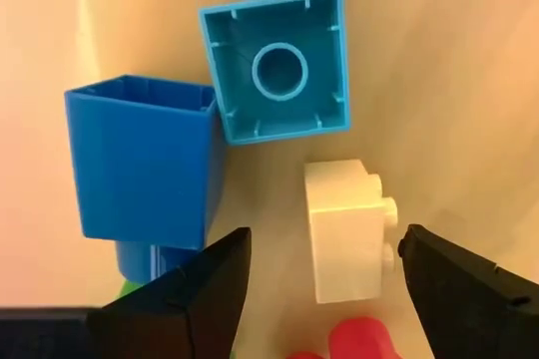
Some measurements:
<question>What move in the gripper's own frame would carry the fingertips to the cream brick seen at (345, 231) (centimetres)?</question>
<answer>right by 0.3 cm, up by 1.3 cm, back by 1.9 cm</answer>
